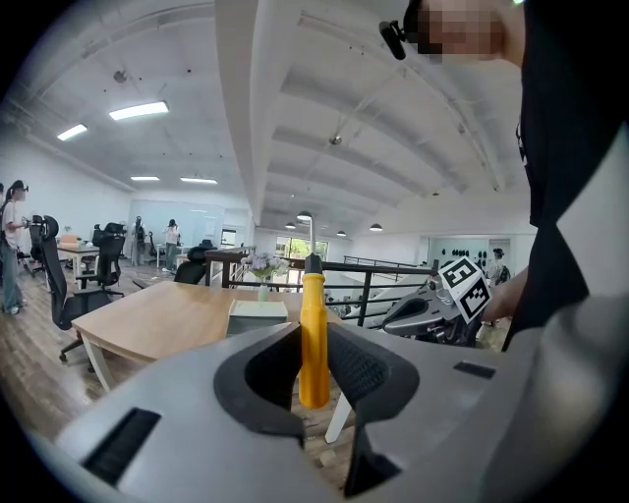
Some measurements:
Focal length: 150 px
Estimate depth: the surface at 229,151.
[A] 3.29 metres
[B] 0.69 metres
[C] 1.51 metres
[D] 7.18 metres
-> [A]
Less than 20 metres between the lens and the surface at 324,232?
[A] Yes
[B] No
-> [A]
How far into the scene is the surface at 437,224, counting from the camera?
[A] 7.22 metres
[B] 4.29 metres
-> [B]
Say whether the surface at 321,226 sits closer to the lens than the surface at 375,176 does.
[A] Yes
[B] No
-> [B]
What's the camera depth reading for the surface at 216,172?
[A] 4.07 metres
[B] 8.09 metres
[C] 31.86 metres
[D] 16.05 metres
-> [A]
Compute the depth of the surface at 215,215 in camera coordinates.
[A] 4.40 metres
[B] 2.79 metres
[C] 10.93 metres
[D] 6.94 metres
-> [A]
How far do you reckon the surface at 324,232 is from the surface at 321,226?
[A] 0.30 metres
[B] 0.18 metres
-> [A]
